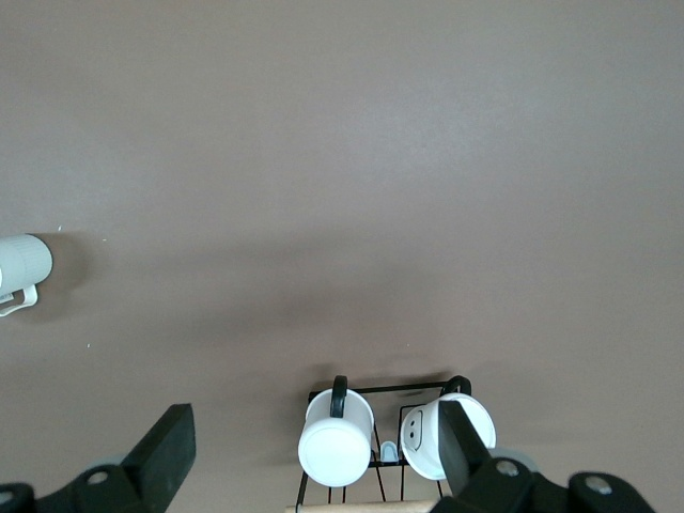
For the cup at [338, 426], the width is 0.083 m.
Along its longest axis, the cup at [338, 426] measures 0.131 m.
